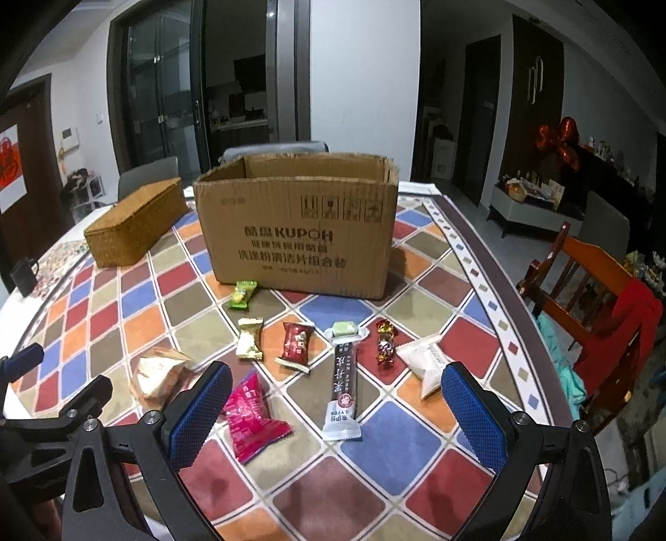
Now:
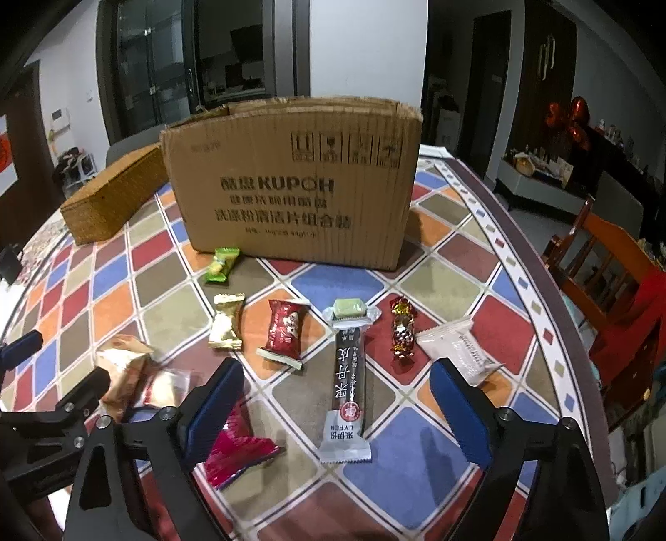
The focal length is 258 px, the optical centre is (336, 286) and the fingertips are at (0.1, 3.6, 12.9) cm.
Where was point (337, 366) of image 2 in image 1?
[335, 370]
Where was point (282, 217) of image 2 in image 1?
[292, 258]
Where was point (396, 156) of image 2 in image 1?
[378, 214]
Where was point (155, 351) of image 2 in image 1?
[190, 360]
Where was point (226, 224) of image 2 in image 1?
[247, 262]
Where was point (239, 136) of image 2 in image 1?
[260, 195]
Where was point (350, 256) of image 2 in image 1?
[345, 289]
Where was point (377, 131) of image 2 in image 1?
[364, 195]
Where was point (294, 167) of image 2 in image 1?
[303, 221]
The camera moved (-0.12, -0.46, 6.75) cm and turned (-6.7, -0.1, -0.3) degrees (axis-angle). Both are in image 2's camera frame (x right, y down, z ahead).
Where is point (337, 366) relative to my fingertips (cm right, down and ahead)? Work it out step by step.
Match in image 1: (335, 370)
Lens distortion: small
Corrected for the turn = (335, 370) rotated by (6.7, 0.1, 0.3) degrees = (335, 338)
Shift in y = 338 − 366 = -28 px
Pixels from centre = 338 − 286 = 52 px
Depth = (focal length × move down − pixels from centre × move ahead) ÷ shift = (258 × (-0.46) − 52 × 6.75) ÷ (-28) = (-118.68 − 351) ÷ (-28) = -469.68 ÷ (-28) = 16.8 cm
Right of the camera ≈ 0.0 cm
Down from the camera ≈ 5.4 cm
Offset = (right, down, depth) − fingertips = (0.0, 5.4, 16.8) − (0.1, 3.6, 12.9) = (-0.1, 1.8, 3.9) cm
Would the fingertips close on that exact spot? no
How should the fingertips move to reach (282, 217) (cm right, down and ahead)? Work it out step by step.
Match in image 1: (292, 258)
Lens distortion: too large to triangulate
Estimated depth ≈ 22.0 cm
Right of the camera ≈ -4.9 cm
Down from the camera ≈ -6.2 cm
Offset = (right, down, depth) − fingertips = (-4.9, -6.2, 22.0) − (0.1, 3.6, 12.9) = (-5.0, -9.8, 9.1) cm
Would the fingertips close on that exact spot? no
